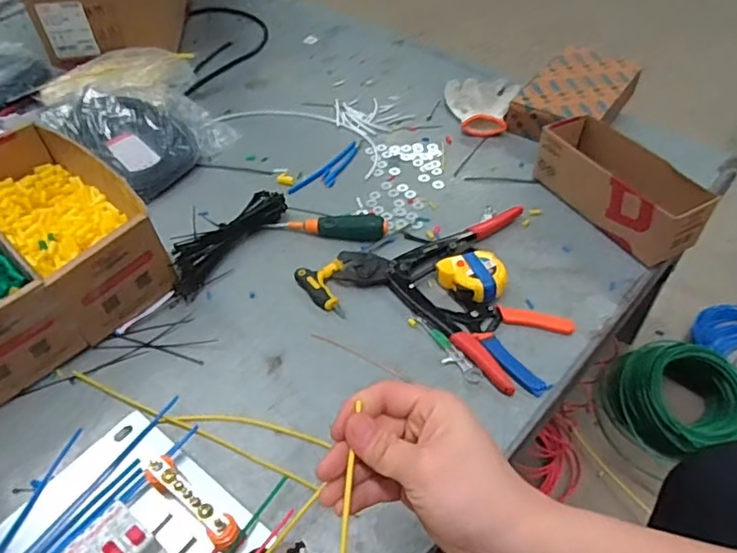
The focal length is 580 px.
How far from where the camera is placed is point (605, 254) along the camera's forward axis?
75.9 centimetres

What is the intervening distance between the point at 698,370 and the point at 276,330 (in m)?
0.84

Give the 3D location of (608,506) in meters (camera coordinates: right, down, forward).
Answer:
(0.406, 0.389, 0.978)

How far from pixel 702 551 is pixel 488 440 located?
0.13 metres

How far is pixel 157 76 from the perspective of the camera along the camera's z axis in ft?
3.41

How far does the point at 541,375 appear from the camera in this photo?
0.62 meters

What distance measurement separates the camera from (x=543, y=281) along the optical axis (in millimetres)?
726

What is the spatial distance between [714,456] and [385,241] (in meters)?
0.45

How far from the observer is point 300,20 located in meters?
1.27

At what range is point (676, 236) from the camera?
0.70 m

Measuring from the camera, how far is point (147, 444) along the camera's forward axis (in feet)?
1.82

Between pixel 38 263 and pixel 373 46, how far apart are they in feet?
2.60

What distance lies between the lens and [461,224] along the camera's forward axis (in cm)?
80.3

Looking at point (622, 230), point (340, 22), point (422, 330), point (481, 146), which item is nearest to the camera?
point (422, 330)

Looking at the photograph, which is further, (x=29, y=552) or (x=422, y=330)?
(x=422, y=330)

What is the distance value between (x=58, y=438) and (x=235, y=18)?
104.3 centimetres

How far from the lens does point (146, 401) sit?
23.87 inches

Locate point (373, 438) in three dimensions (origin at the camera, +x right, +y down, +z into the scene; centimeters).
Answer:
(0.3, 10.1, 36.3)

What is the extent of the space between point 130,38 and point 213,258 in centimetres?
63.3

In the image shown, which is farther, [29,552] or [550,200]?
[550,200]

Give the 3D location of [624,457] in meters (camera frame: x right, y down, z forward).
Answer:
(0.448, 0.317, 1.013)

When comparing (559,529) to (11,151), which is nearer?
(559,529)

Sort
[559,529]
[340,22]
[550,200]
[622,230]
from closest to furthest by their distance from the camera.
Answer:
1. [559,529]
2. [622,230]
3. [550,200]
4. [340,22]
